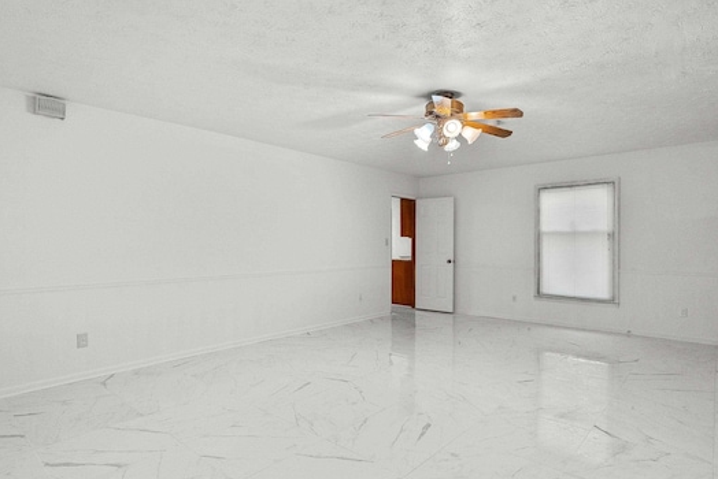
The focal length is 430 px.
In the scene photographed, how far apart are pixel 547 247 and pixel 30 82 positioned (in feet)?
20.6

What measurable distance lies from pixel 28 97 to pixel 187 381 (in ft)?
8.83

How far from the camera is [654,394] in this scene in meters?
3.37

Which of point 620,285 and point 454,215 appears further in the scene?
point 454,215

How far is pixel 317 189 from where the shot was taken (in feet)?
20.0

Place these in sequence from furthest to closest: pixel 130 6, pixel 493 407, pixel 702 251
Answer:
pixel 702 251
pixel 493 407
pixel 130 6

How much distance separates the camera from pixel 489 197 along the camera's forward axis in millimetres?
7048

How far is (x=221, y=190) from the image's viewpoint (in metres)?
4.98

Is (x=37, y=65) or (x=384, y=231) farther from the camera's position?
(x=384, y=231)

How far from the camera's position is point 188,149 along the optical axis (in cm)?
470

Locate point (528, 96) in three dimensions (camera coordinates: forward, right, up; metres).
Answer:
(3.63, 1.42, 1.19)

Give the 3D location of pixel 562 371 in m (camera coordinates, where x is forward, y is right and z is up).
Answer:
(4.03, 1.94, -1.26)

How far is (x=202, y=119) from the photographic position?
4.44 m

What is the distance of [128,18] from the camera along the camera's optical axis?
2.50 meters

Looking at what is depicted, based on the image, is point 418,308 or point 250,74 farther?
point 418,308

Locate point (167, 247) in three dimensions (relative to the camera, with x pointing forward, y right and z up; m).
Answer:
(4.52, -1.96, -0.08)

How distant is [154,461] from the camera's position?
7.83 ft

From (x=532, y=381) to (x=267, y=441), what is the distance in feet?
7.77

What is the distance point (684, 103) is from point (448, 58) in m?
2.44

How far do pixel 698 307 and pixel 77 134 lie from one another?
702cm

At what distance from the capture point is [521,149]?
18.3 ft

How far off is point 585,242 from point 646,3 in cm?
443

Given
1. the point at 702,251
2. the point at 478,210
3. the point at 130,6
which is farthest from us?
the point at 478,210
